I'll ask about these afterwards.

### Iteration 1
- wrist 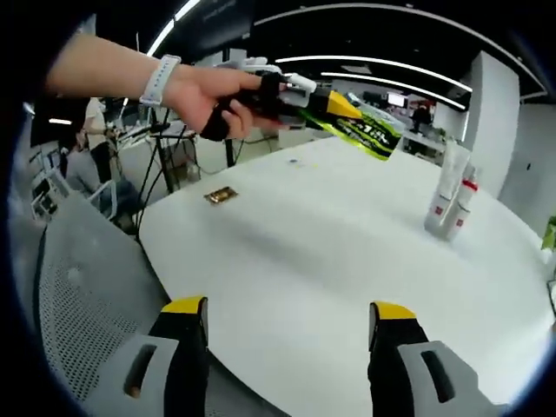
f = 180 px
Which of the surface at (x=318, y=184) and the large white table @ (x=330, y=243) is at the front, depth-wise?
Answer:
large white table @ (x=330, y=243)
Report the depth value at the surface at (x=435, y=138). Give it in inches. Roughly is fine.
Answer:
99

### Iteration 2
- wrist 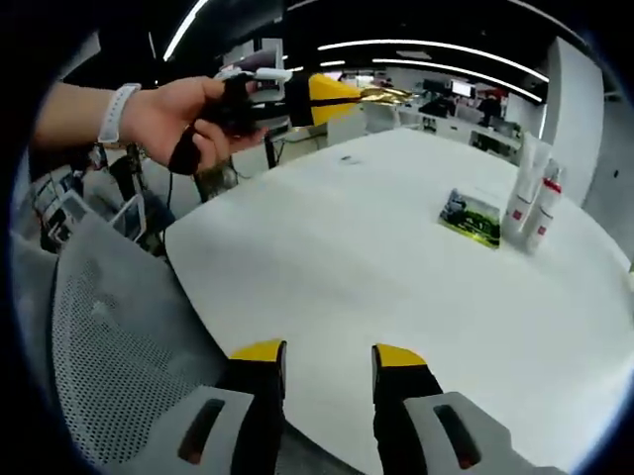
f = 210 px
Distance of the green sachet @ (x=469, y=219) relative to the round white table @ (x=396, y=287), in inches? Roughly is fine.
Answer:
8

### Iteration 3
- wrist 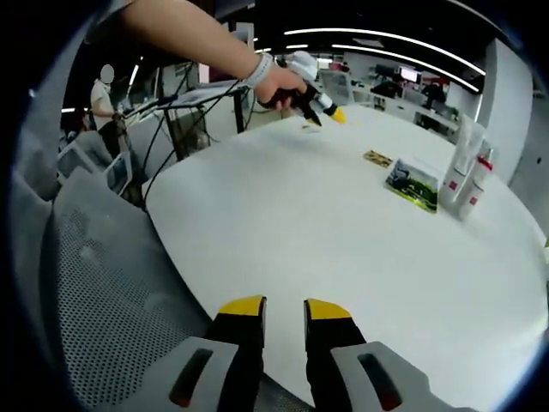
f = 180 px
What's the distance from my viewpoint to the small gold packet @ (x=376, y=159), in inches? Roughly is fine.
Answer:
15
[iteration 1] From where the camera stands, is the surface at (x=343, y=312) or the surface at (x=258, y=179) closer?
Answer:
surface at (x=343, y=312)

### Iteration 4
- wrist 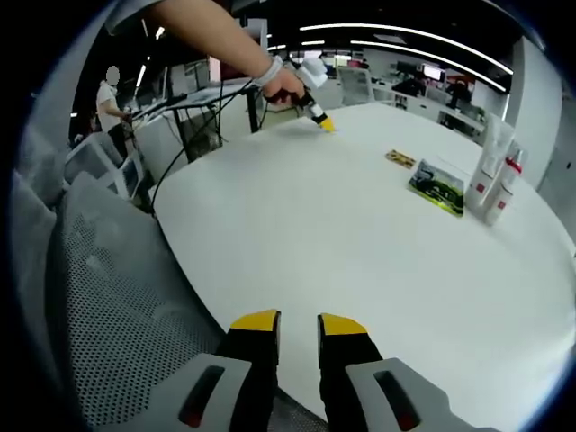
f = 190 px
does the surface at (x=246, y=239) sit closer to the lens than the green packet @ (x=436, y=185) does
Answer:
yes
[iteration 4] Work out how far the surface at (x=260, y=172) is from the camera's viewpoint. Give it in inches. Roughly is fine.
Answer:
13
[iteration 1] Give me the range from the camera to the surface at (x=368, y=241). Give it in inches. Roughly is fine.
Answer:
11
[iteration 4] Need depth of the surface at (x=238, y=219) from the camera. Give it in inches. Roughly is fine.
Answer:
10
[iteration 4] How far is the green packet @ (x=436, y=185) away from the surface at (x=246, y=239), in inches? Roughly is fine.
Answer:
13
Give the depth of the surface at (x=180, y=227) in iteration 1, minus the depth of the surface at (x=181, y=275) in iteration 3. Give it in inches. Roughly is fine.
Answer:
4
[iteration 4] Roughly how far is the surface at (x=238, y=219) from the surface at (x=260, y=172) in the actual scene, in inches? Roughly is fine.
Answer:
5
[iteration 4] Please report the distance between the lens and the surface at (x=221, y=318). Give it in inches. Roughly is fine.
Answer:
6
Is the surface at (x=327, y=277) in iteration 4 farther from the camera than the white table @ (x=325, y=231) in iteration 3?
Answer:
no
